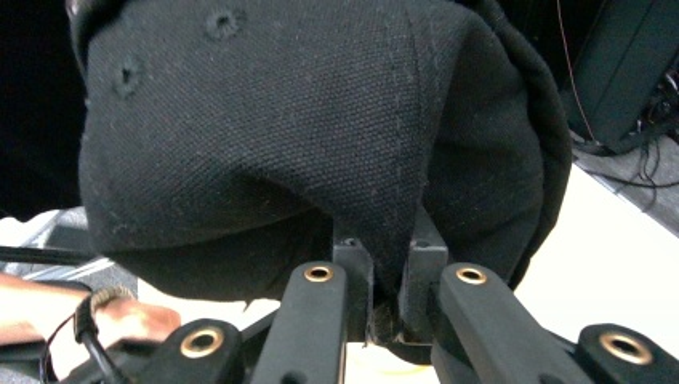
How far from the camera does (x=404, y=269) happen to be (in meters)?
0.08

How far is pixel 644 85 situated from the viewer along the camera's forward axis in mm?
1052

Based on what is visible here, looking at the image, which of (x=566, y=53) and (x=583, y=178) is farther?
(x=566, y=53)

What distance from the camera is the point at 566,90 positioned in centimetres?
127.4

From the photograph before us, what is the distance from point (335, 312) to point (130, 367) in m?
0.21

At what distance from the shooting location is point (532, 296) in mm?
369

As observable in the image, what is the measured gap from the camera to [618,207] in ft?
1.40

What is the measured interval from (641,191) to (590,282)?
3.608 feet

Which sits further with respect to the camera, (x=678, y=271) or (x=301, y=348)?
(x=678, y=271)

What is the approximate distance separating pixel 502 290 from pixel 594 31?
4.642 feet

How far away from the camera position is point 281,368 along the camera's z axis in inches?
1.97

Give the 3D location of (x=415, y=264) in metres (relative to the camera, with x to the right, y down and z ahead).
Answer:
(0.017, 0.016, 0.077)

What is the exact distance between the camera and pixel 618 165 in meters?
1.24

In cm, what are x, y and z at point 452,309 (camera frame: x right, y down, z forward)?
(2.2, 2.3, 6.7)

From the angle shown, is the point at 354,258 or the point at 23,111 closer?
the point at 354,258

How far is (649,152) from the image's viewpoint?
4.130 ft

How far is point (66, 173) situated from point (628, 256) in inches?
54.34

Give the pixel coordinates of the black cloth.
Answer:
(321, 136)
